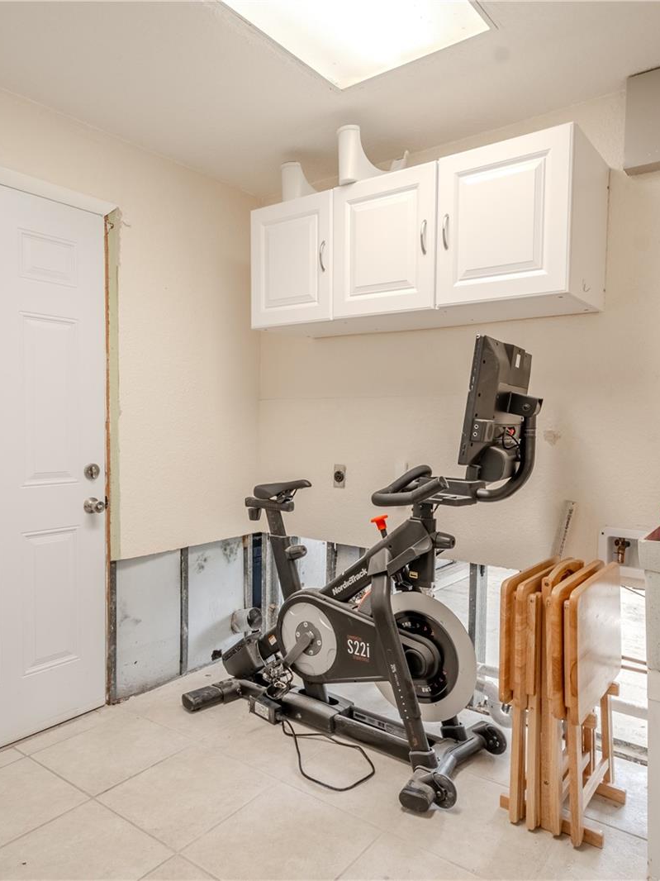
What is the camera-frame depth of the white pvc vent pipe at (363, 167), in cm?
254.7
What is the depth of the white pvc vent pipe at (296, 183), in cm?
287.7
